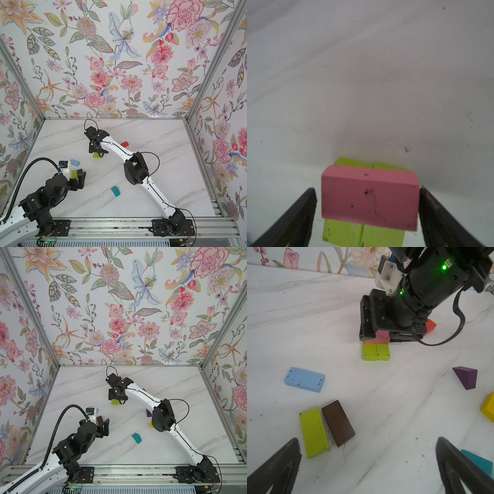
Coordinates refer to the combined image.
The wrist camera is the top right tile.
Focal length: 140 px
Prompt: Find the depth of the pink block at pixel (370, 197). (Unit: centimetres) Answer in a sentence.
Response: The z-distance from the camera to the pink block at pixel (370, 197) is 8.7 centimetres.

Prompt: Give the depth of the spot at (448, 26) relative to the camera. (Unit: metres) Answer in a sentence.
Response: From the lens, the spot at (448, 26) is about 0.096 metres away.

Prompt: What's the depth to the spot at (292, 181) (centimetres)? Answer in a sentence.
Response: The distance from the camera to the spot at (292, 181) is 12.6 centimetres.

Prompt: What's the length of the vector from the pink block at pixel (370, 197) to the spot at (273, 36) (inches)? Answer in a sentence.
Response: The Euclidean distance from the pink block at pixel (370, 197) to the spot at (273, 36) measures 5.6 inches.

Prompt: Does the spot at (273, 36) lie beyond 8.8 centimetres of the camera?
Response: Yes

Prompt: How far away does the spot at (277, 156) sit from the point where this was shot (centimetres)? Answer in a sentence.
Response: Looking through the camera, the spot at (277, 156) is about 12.5 centimetres away.

